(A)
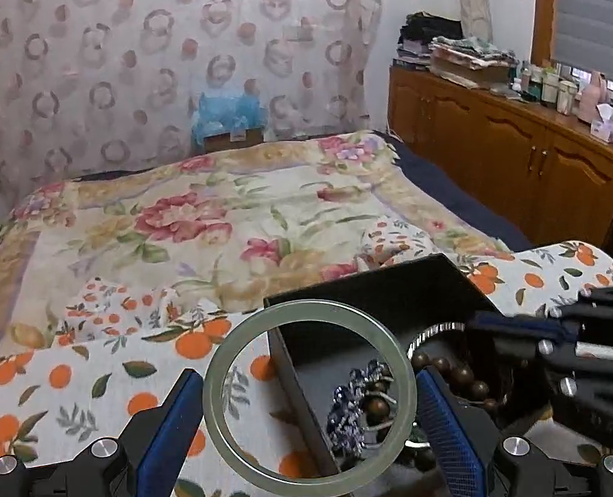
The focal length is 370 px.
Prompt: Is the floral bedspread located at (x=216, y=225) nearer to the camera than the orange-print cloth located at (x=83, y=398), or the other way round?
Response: The orange-print cloth.

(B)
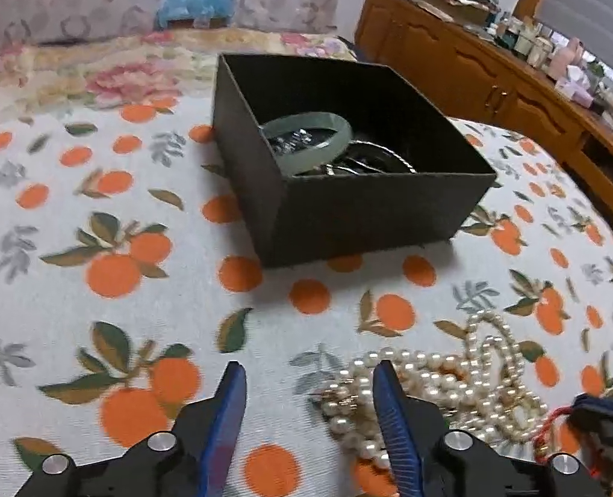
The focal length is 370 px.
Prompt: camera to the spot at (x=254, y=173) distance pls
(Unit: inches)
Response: Approximately 6.5 inches.

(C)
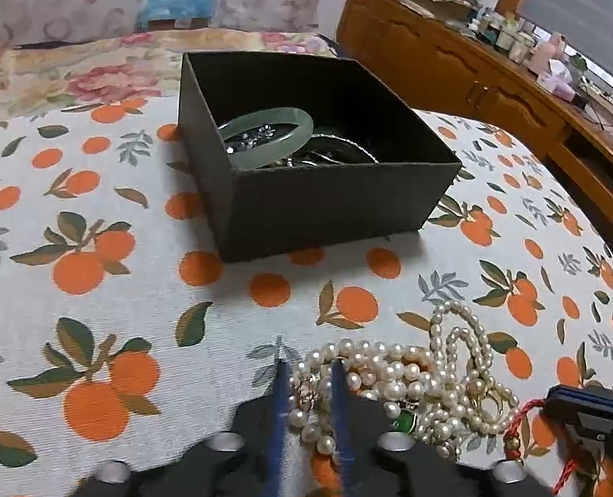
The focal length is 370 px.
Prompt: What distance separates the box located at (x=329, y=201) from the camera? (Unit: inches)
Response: Approximately 6.6 inches.

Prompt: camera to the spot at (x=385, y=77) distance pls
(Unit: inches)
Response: Approximately 70.1 inches.

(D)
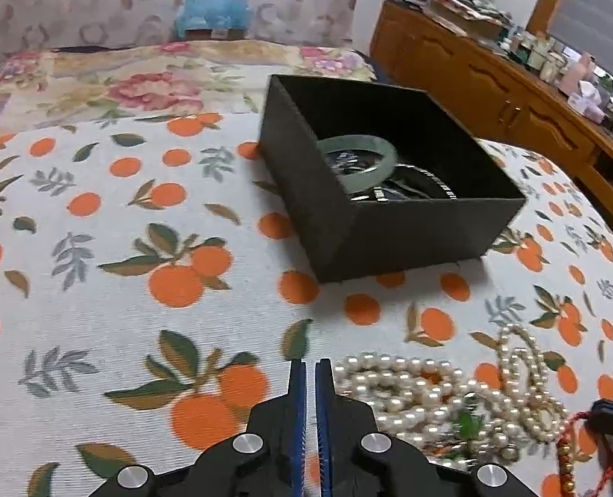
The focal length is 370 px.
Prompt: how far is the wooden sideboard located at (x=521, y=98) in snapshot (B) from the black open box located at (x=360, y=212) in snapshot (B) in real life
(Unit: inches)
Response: Approximately 55.9 inches.

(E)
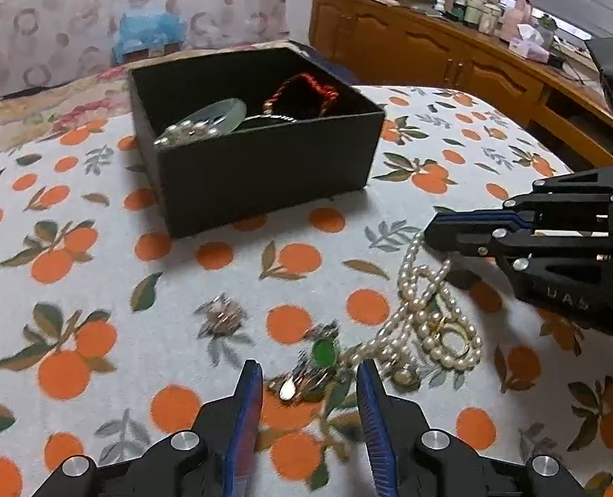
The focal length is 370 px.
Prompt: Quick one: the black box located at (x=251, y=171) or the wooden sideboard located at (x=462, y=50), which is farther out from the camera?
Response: The wooden sideboard.

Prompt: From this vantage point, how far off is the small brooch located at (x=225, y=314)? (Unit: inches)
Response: Approximately 6.4 inches.

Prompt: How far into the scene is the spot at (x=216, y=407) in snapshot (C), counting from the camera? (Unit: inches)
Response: Approximately 5.1 inches.

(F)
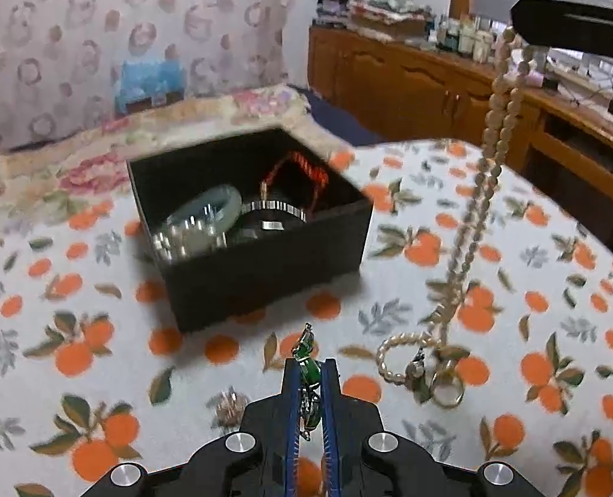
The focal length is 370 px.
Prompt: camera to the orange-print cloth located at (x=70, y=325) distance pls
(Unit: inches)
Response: Approximately 7.9 inches.

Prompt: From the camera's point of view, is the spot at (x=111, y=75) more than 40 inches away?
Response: Yep.

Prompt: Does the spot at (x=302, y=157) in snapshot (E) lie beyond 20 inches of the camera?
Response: Nope.

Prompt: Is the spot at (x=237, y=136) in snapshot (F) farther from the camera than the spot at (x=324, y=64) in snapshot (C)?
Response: Yep.

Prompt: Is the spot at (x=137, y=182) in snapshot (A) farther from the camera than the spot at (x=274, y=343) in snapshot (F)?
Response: Yep.

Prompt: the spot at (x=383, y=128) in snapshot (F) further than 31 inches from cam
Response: Yep.

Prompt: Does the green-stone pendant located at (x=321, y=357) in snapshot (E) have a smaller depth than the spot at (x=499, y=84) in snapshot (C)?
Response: Yep.

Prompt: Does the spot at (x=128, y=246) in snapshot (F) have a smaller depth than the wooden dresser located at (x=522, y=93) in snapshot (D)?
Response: Yep.

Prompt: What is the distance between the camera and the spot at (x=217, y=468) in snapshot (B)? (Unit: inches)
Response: Approximately 3.0 inches.

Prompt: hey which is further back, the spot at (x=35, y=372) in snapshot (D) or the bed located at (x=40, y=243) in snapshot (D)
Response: The bed located at (x=40, y=243) in snapshot (D).

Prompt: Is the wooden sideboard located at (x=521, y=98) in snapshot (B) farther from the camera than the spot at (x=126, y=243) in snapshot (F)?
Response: Yep.

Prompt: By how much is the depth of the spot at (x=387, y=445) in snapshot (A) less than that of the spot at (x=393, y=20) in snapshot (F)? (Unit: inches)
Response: 53.9 inches.

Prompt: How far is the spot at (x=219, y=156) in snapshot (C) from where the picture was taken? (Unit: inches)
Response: Approximately 5.9 inches.

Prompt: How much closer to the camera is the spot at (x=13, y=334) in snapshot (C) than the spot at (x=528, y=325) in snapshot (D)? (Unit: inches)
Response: 3.3 inches.

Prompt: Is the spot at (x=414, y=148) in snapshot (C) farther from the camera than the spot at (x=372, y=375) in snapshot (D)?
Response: Yep.

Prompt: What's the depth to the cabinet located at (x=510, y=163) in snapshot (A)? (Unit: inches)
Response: Approximately 54.5 inches.

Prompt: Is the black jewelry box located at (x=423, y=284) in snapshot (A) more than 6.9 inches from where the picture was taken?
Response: Yep.

